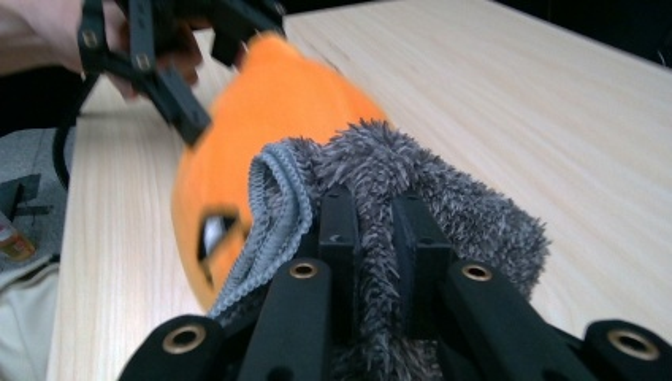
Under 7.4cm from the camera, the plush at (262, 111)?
no
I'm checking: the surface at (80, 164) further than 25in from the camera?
no
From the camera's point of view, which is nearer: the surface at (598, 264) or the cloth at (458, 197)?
cloth at (458, 197)
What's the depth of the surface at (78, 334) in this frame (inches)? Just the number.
7.0
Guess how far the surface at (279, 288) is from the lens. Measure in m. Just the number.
0.064
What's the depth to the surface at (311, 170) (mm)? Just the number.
103
